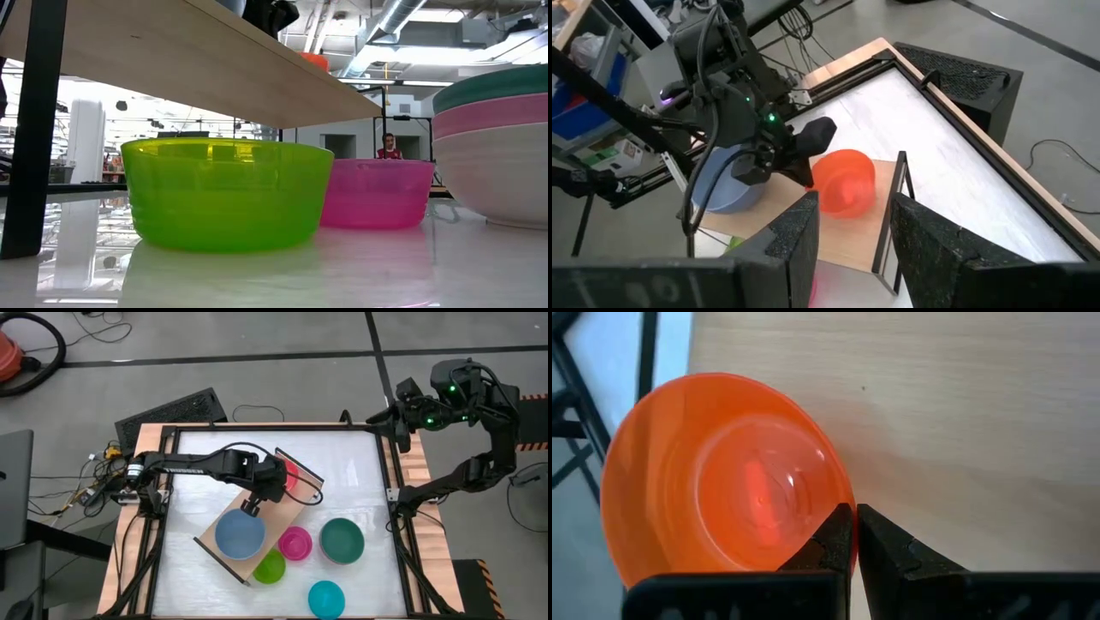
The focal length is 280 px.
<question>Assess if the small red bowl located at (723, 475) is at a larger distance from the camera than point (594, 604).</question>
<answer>No</answer>
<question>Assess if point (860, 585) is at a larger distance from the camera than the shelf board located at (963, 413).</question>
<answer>Yes</answer>
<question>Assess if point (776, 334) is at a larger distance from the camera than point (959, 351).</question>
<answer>Yes</answer>
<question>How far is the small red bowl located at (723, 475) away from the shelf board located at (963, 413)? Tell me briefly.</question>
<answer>They're about 12.7 cm apart.</answer>
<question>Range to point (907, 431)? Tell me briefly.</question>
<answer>14.5 cm or so.</answer>
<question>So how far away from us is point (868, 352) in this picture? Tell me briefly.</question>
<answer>14.9 cm or so.</answer>
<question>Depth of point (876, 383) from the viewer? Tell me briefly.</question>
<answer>Looks like 14.9 cm.</answer>
